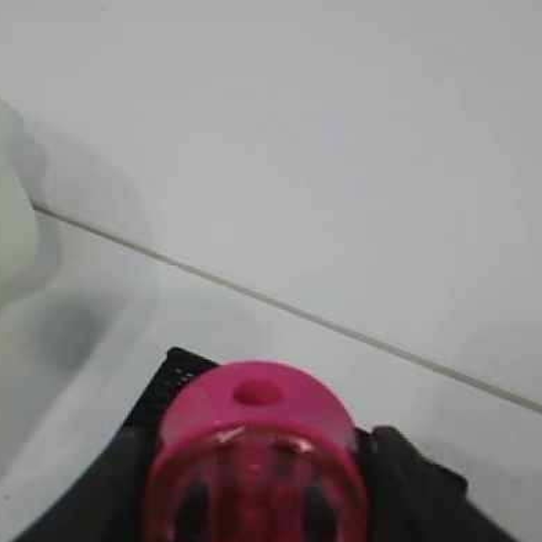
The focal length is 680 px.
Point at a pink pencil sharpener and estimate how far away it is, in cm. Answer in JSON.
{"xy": [256, 484], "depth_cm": 9.8}
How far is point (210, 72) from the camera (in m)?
0.399
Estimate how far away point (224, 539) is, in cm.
10.0
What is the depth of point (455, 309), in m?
0.309
